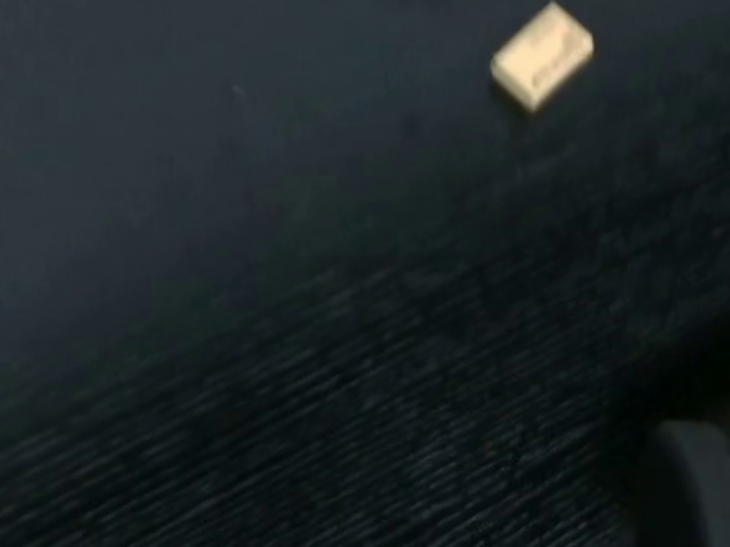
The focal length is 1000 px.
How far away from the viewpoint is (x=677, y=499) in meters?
0.097

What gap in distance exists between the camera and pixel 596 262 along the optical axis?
37.9 cm

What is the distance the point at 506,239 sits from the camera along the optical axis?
38.1cm

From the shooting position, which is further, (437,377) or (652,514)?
(437,377)

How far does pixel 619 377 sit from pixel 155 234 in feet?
0.593

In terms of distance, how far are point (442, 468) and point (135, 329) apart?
0.405ft

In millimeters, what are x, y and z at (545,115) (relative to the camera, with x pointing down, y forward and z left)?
(-62, 394, -71)

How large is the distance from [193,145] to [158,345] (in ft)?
0.265

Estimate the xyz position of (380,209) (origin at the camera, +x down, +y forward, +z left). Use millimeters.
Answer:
(-25, 384, -6)

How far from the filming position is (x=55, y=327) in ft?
1.222

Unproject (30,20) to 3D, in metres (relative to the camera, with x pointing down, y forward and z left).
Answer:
(-0.104, 0.405, 0.137)

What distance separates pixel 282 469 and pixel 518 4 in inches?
8.17

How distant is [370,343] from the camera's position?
0.371m

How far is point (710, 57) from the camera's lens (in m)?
0.400

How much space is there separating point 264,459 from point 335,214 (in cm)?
9.6

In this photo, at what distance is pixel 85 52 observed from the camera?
40.1cm

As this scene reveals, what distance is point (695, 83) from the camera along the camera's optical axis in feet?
1.305

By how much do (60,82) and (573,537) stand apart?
26.1 centimetres

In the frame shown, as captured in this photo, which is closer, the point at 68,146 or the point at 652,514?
the point at 652,514

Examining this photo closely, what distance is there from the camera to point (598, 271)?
37.8cm
